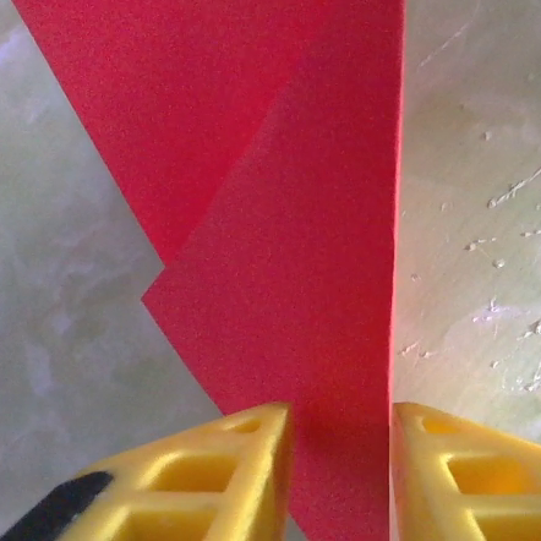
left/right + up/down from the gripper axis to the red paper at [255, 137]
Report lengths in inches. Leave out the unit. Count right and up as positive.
[-0.8, 1.5]

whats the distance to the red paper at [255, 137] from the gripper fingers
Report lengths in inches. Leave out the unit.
2.5

